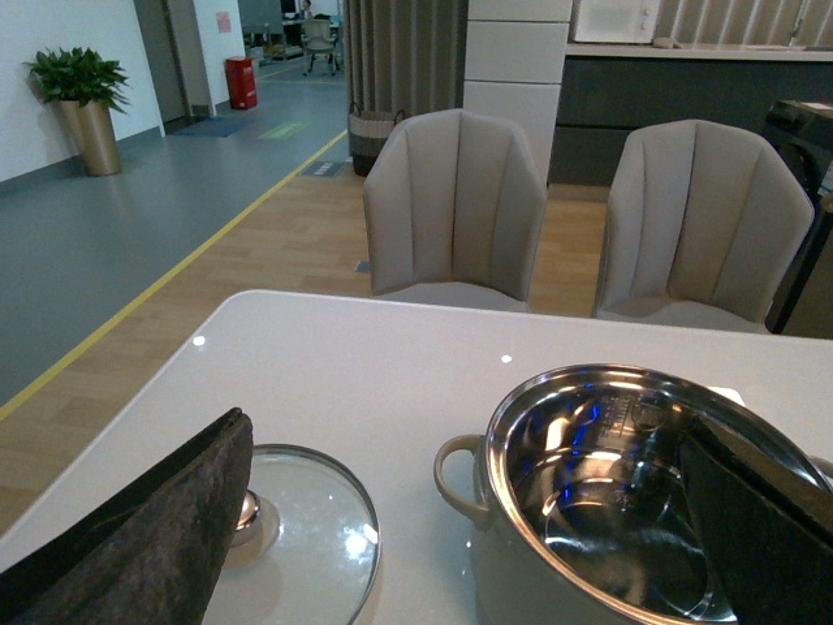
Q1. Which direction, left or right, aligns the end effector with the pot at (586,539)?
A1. right

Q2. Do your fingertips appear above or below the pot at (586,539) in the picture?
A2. above

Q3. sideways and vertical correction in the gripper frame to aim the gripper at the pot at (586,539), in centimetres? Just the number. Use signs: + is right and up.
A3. (13.5, -30.7)

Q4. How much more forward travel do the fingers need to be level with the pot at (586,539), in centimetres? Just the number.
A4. 20.7

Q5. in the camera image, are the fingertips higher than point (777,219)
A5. no

